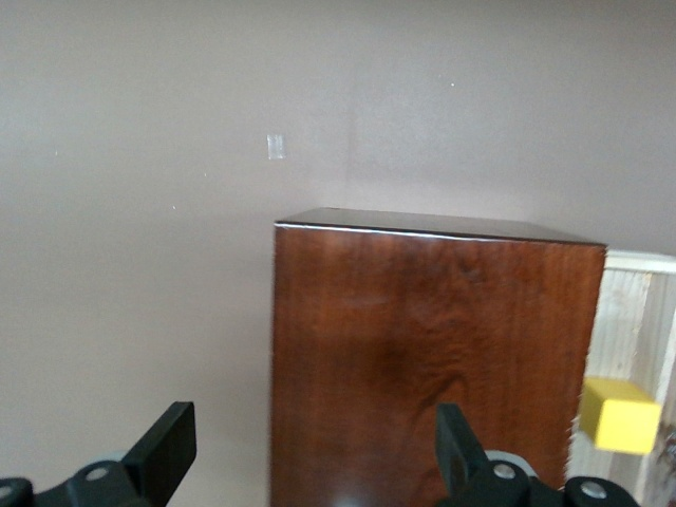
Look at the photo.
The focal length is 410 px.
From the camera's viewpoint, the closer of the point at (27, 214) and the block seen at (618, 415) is the block seen at (618, 415).
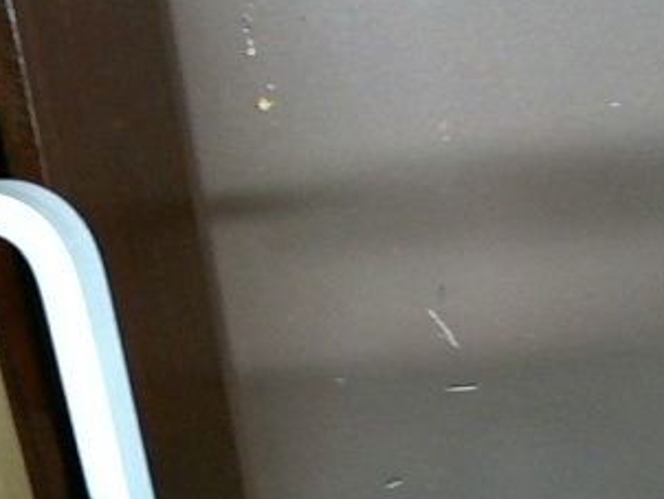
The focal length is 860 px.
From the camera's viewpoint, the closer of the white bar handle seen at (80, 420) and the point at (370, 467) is the white bar handle seen at (80, 420).
